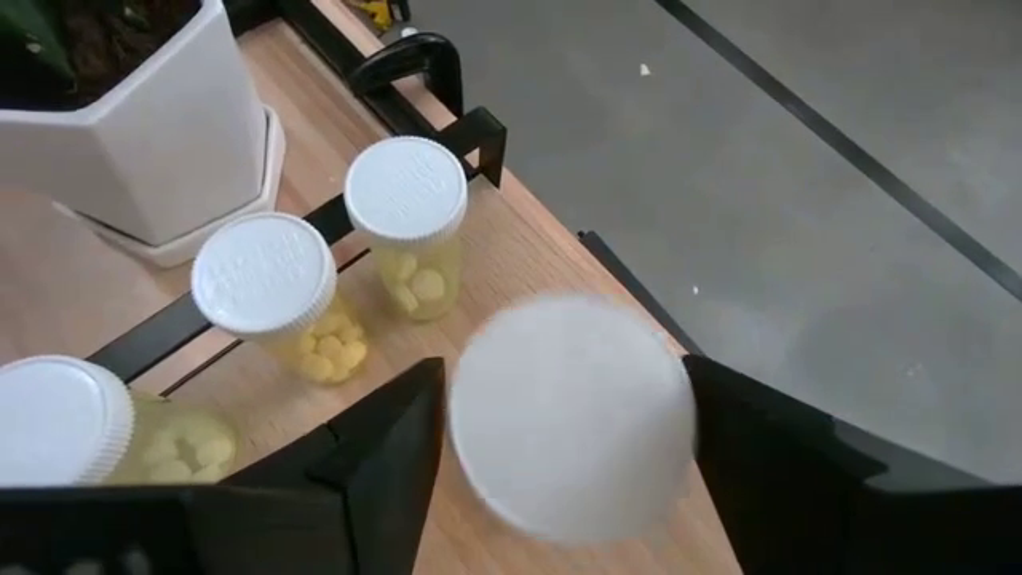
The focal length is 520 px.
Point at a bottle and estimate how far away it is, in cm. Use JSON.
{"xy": [406, 184], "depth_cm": 11.2}
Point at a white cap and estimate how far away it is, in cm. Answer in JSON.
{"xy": [264, 270], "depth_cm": 10.2}
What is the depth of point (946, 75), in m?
1.650
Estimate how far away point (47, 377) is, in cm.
9.0
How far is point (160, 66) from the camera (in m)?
0.202
